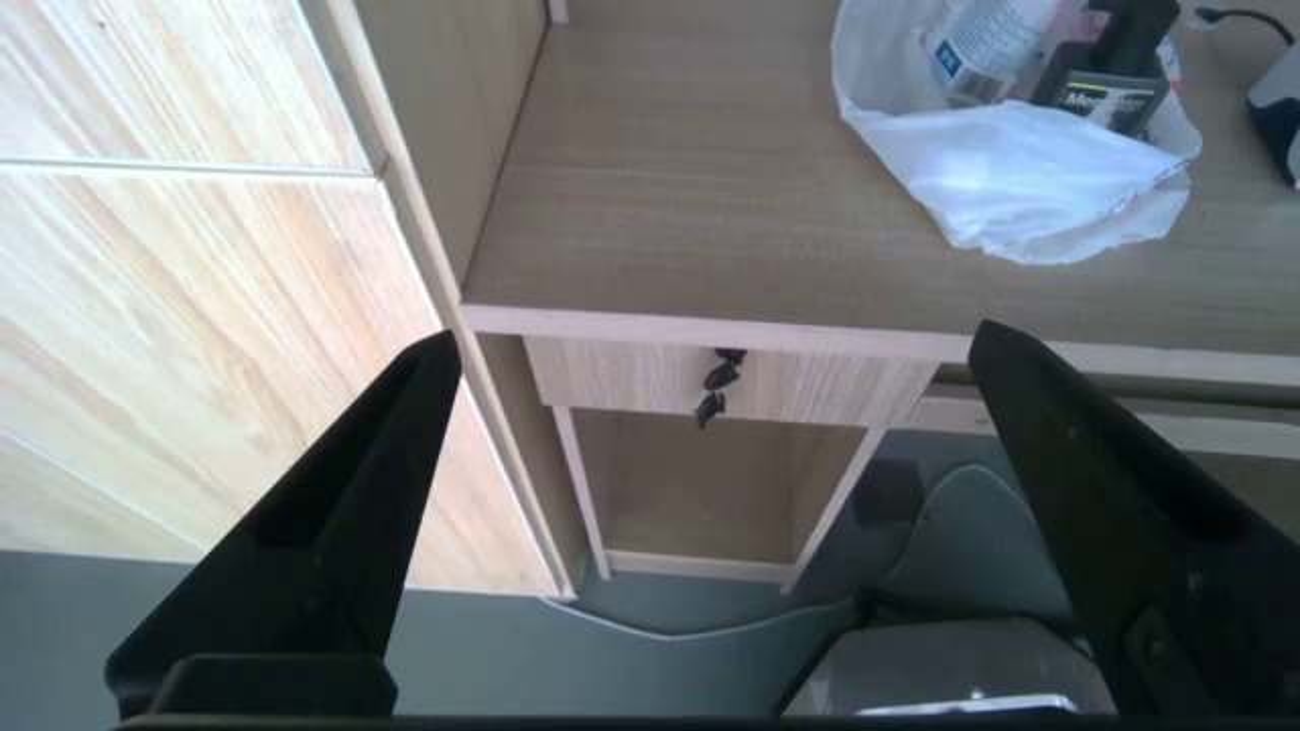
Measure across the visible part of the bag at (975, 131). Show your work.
Actual span ≈ 24.0 cm
Opposite edges: (833, 79), (1182, 208)
Apparent span = √((1182 - 833)² + (208 - 79)²) = 372 px
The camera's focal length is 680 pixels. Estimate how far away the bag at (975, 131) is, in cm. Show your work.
Depth = focal length × actual span / apparent span = 680 × 24.0 / 372 = 43.9 cm
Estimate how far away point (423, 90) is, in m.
0.338
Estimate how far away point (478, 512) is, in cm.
67.4
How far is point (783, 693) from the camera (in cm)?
94.7
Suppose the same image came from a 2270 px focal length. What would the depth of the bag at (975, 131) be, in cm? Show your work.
Depth = focal length × actual span / apparent span = 2270 × 24.0 / 372 = 146.5 cm
